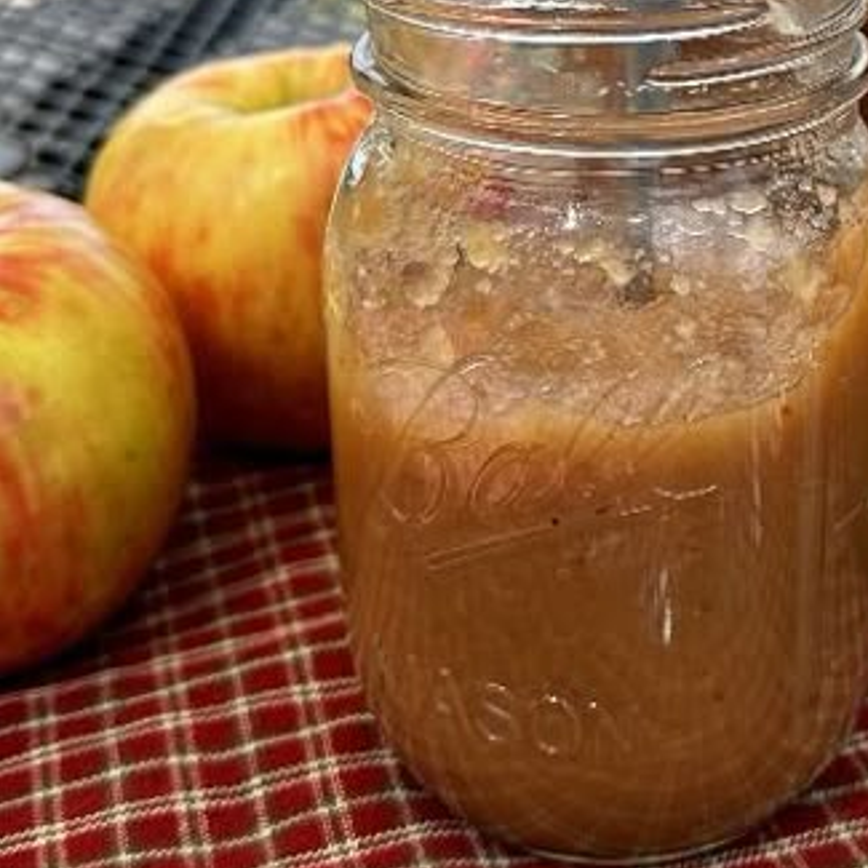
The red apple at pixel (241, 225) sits 52cm from the camera.
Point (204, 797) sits 45cm from the camera.
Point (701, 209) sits 42cm from the camera.
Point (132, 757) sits 46cm from the camera.
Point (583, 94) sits 41cm from the camera.
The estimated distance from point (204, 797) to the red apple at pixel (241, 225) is 12cm.
